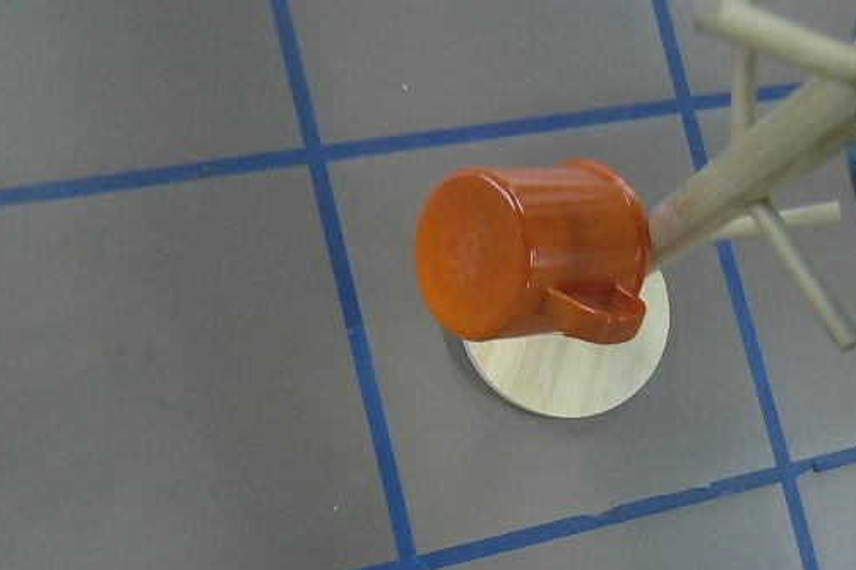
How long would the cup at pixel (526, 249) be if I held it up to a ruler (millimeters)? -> It comes to about 95mm.
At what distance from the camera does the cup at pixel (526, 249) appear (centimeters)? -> The depth is 28.8cm.
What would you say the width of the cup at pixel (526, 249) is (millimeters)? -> About 63mm across.
